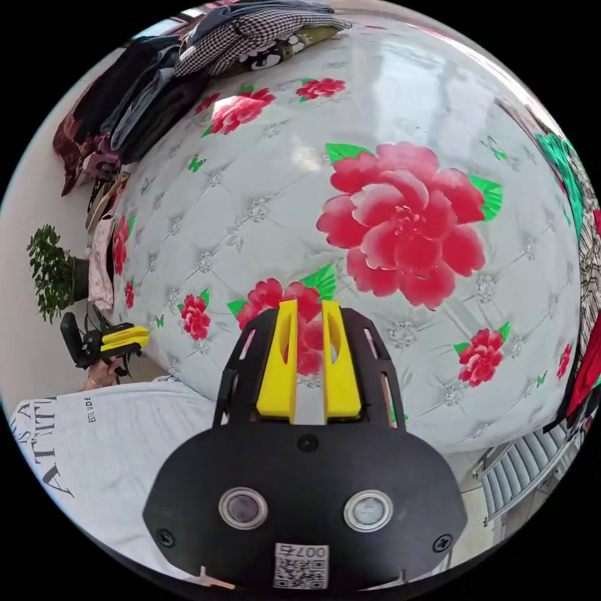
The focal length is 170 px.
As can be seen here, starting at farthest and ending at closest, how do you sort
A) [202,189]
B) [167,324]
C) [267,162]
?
[167,324], [202,189], [267,162]

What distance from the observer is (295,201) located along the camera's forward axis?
21.1cm

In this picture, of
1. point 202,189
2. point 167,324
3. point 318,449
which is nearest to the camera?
point 318,449

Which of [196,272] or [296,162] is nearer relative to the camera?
[296,162]

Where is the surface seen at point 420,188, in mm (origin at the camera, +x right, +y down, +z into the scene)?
(149, -143, 158)

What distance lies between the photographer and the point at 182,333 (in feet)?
1.039

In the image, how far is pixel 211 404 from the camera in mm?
312

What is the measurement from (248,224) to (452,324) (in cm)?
30.9

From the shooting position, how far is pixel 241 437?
44 millimetres

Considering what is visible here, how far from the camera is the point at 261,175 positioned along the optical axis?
220 millimetres

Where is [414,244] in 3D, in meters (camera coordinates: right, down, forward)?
(0.134, -0.070, 0.173)

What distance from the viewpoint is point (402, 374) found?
19.5 cm

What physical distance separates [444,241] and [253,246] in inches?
9.95

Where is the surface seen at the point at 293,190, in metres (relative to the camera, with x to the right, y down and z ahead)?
(-0.009, -0.156, 0.209)

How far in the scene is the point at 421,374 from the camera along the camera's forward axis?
186 mm

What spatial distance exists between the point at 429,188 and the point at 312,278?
7.72 inches

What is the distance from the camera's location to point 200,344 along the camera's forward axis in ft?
0.987

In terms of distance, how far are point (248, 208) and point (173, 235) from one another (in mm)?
203

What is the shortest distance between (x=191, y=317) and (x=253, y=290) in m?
0.159

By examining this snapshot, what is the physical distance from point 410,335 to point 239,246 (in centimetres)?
26.5

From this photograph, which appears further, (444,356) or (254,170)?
(254,170)

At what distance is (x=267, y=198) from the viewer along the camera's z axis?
0.730 ft

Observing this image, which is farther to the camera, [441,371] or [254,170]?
[254,170]
